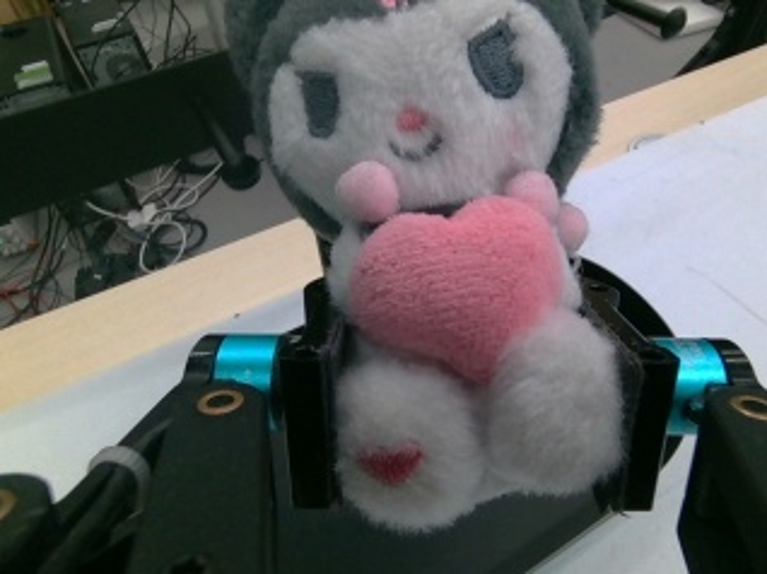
<question>More than 4.9 cm wide: is that true of the pink heart at (457, 278)? Write 1 for yes and 0 for no.</question>
<answer>0</answer>
<question>Depth of the plush toy at (428, 109) from the viewer?</question>
<answer>8.1 cm</answer>
<question>Work out how far the pink heart at (457, 278) is from the camera's viewpoint.</question>
<answer>7.3 cm</answer>
